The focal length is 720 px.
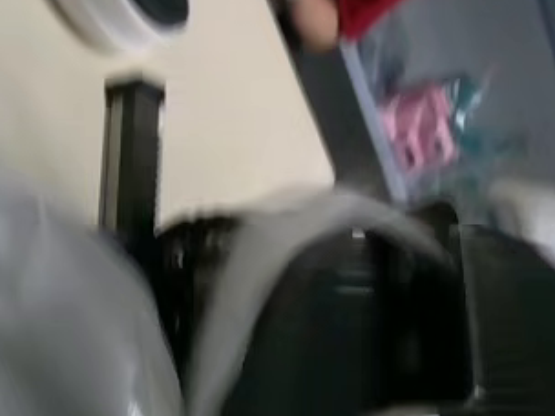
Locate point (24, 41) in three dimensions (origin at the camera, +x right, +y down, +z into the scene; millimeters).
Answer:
(-78, -52, 230)

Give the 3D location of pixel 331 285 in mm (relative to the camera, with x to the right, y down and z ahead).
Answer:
(6, 8, 75)

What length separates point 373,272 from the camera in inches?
3.18

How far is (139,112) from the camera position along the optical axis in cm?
17.9

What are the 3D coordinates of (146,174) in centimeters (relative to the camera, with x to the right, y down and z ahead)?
(-3.1, -0.8, 17.6)

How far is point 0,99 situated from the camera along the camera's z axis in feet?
0.688

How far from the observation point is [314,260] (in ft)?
0.261

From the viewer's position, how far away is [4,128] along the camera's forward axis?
20.8cm

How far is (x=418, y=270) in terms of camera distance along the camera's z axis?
0.085m

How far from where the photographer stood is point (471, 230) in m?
0.086

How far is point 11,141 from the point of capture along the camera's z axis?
209 millimetres

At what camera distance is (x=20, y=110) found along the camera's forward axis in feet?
0.715
